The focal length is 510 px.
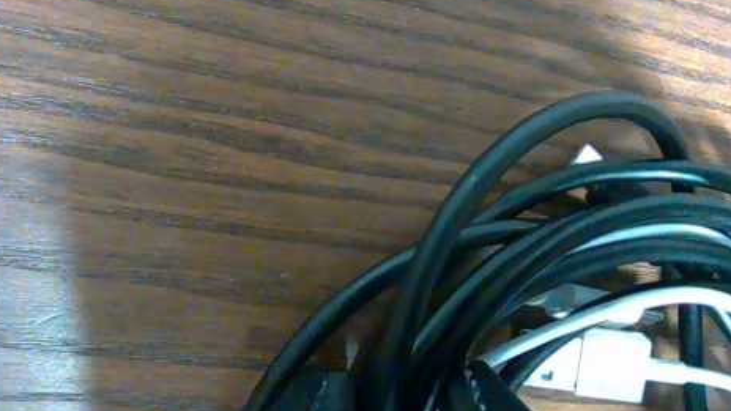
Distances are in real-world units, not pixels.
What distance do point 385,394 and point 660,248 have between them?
57 millimetres

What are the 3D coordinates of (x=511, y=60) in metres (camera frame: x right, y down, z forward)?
(0.028, -0.028, 0.099)

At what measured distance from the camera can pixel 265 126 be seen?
0.089m

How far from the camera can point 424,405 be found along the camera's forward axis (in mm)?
86

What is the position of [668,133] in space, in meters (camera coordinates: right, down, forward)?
(0.063, -0.015, 0.104)

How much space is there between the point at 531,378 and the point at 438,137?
0.053 meters

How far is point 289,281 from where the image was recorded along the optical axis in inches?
3.67

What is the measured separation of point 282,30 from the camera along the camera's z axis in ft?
0.288

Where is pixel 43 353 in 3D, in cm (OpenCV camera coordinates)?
(-5.3, 2.4, 8.5)

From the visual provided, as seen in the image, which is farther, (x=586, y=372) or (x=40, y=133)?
(x=586, y=372)

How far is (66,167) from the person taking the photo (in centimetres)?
8.2

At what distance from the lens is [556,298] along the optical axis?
0.318ft

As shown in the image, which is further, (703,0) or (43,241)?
(703,0)

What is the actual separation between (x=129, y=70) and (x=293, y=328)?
52mm

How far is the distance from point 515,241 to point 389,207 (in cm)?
2.4

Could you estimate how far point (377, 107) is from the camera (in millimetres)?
94

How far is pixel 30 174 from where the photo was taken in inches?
3.19

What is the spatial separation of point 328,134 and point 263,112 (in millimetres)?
12

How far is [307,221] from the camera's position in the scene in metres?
0.093
